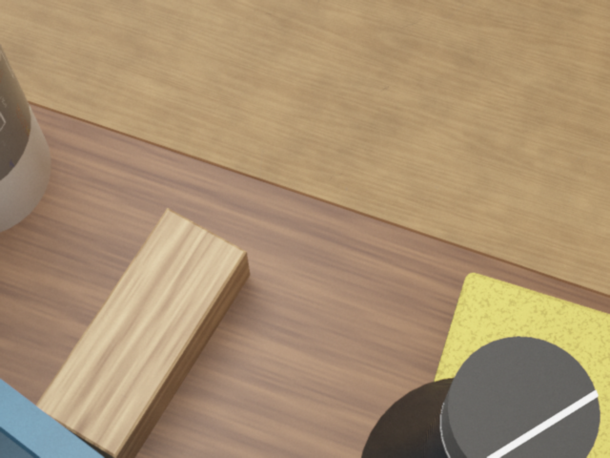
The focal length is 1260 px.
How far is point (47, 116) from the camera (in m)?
0.528
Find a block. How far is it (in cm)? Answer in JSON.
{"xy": [146, 337], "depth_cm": 46.4}
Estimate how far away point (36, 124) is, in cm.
49.8
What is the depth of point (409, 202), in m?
1.163
